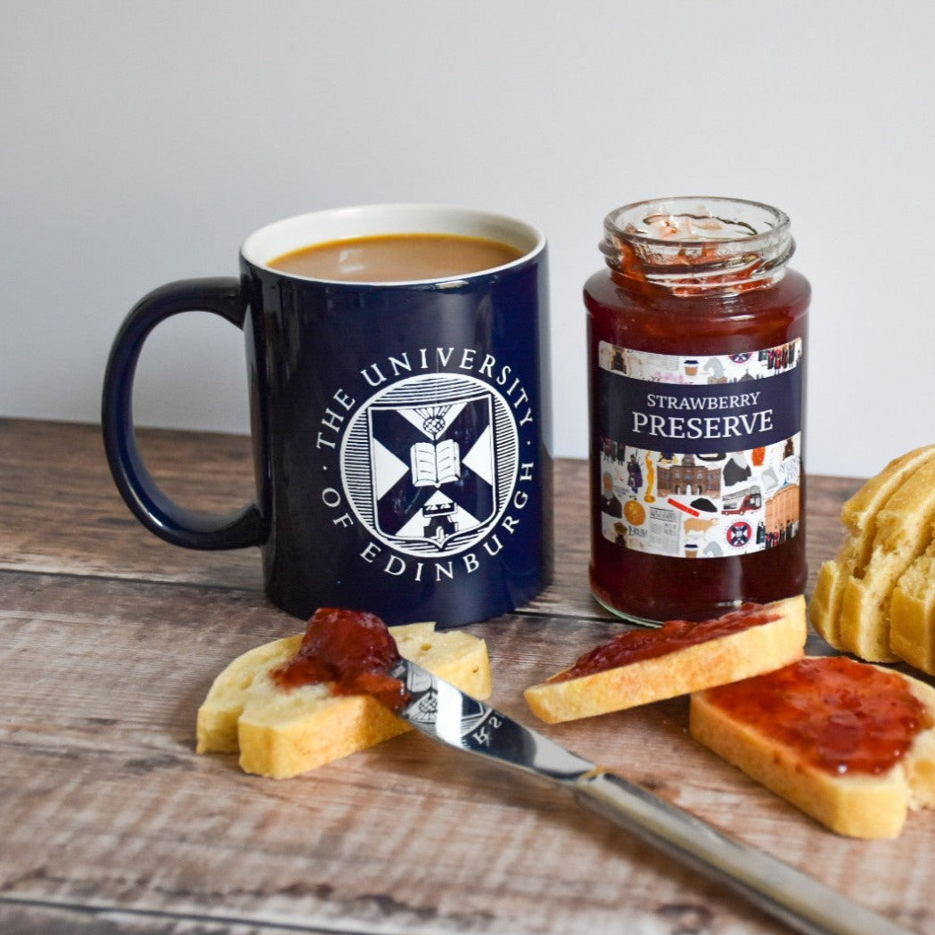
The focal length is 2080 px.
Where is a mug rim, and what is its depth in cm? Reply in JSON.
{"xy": [378, 227], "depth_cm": 58.8}
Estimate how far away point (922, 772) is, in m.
0.48
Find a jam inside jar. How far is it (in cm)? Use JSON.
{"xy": [697, 411], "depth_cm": 53.7}
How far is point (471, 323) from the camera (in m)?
0.54
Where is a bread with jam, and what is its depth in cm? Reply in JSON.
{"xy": [318, 708], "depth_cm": 50.8}
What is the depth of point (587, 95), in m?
0.65
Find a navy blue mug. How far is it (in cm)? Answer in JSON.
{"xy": [375, 422], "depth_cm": 54.2}
